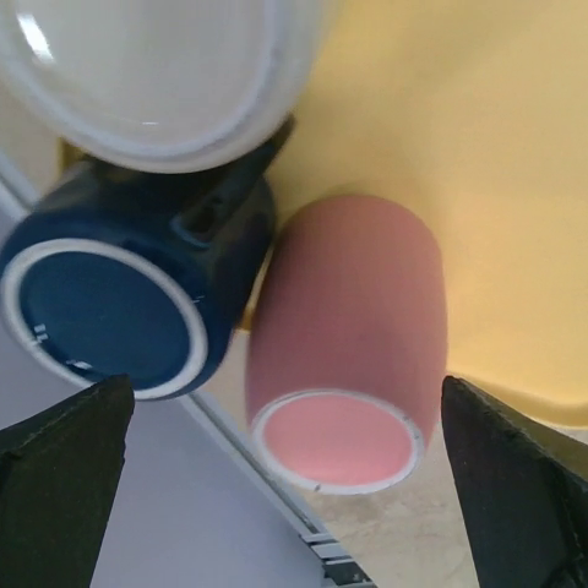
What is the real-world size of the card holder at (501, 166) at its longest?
The camera can't see the card holder from here.

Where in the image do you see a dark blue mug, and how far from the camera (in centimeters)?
(112, 295), 16.7 centimetres

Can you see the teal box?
nope

